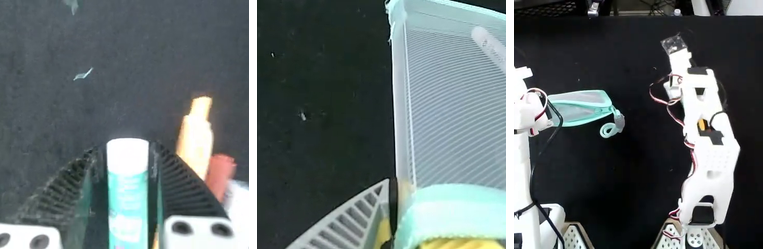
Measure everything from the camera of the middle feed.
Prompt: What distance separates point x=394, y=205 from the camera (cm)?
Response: That's 12.4 centimetres.

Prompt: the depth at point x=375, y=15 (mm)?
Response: Somewhere near 268 millimetres.

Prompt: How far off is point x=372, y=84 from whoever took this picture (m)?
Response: Somewhere near 0.268 metres.

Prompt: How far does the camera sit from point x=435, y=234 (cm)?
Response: Estimated at 9.8 centimetres.

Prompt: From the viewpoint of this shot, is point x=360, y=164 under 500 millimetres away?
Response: Yes

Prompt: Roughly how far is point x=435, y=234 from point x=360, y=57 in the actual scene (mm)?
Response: ~188 millimetres

